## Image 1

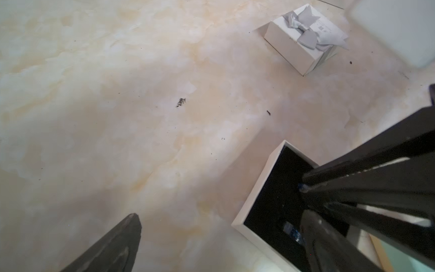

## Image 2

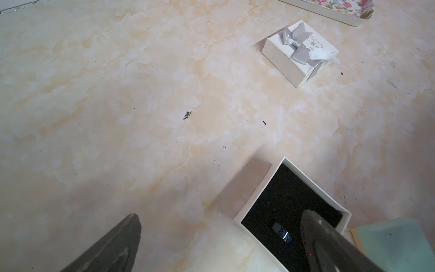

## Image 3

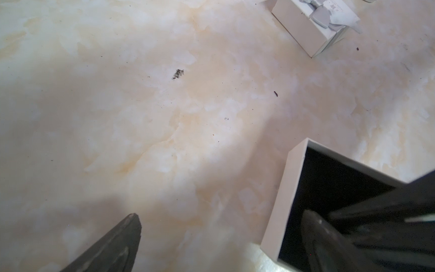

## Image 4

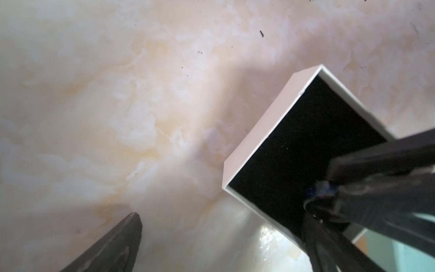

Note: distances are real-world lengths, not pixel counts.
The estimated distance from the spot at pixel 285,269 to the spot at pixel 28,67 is twenty-one centimetres.
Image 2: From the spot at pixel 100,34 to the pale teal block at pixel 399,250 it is forty-one centimetres.
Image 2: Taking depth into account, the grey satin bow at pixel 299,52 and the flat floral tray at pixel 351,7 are twenty-one centimetres apart.
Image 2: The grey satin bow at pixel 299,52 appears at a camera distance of twenty-two centimetres.
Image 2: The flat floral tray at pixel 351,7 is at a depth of thirty centimetres.
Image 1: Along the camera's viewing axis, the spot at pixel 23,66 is eighteen centimetres out.
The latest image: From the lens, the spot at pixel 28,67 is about ten centimetres away.
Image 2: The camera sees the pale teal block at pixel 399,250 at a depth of fifteen centimetres.
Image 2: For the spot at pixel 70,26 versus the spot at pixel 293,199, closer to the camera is the spot at pixel 293,199.
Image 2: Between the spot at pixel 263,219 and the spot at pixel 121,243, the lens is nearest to the spot at pixel 121,243.
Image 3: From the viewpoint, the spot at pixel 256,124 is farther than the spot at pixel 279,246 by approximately five centimetres.
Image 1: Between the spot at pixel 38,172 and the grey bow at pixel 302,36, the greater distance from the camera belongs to the grey bow at pixel 302,36.
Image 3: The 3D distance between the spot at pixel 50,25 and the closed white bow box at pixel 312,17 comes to twenty-five centimetres.
